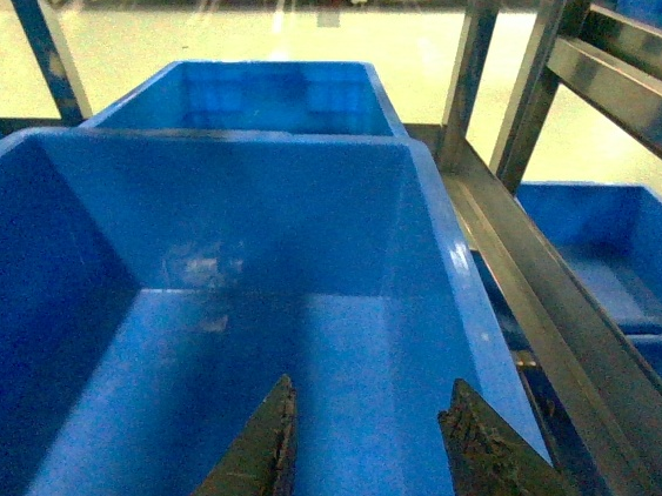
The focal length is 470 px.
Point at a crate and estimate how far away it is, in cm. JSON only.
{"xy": [296, 98], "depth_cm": 81.2}
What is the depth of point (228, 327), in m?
0.46
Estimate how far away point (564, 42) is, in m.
0.67
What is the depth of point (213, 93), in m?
0.80
